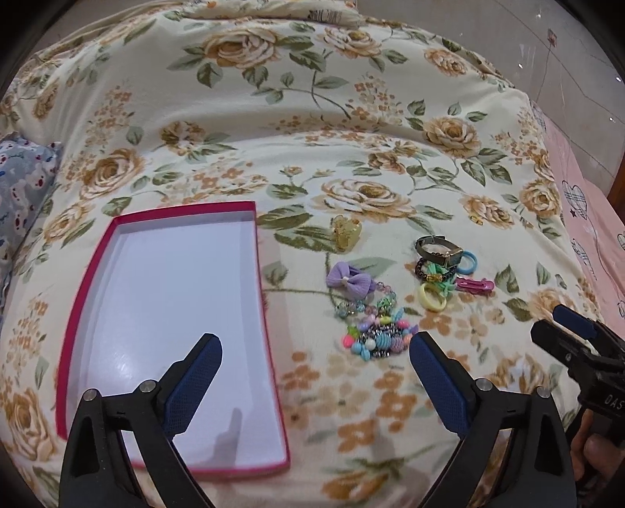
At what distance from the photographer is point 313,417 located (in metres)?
0.161

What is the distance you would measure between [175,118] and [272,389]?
0.533 meters

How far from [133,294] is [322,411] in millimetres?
226

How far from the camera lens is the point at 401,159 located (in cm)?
47.2

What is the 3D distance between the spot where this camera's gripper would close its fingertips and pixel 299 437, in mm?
96

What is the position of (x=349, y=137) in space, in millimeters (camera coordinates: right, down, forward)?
(76, -298, 491)

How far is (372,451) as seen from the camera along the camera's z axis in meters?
0.136

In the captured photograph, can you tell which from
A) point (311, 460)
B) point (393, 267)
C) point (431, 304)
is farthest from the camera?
point (393, 267)

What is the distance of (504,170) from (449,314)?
564mm

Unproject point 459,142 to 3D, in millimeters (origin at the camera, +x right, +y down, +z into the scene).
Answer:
(392, -343, 508)

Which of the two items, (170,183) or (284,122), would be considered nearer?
(170,183)

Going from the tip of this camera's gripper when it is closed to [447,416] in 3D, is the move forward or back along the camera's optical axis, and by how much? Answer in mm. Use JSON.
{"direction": "back", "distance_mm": 65}

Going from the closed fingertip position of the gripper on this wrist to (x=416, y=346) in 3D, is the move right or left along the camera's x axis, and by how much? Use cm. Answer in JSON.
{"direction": "right", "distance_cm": 4.8}

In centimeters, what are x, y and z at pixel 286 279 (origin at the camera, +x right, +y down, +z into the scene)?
(-3.2, 1.3, 25.5)

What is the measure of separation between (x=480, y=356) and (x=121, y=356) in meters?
0.356

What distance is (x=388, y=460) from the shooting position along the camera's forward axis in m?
0.128

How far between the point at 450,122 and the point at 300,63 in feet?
1.380

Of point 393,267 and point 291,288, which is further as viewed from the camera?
point 393,267

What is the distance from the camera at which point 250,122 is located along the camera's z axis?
0.440 m

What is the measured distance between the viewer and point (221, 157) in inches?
16.61

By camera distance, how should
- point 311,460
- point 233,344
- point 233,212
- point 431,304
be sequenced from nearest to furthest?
point 311,460, point 233,344, point 431,304, point 233,212

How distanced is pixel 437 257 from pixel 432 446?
0.707 ft

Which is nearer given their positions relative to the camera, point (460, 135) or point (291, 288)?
point (291, 288)

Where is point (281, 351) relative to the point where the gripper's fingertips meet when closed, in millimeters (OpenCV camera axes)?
(-30, 37, 68)

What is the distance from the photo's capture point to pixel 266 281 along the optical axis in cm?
25.1

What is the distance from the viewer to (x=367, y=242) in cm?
30.1

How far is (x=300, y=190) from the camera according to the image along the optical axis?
1.192 feet
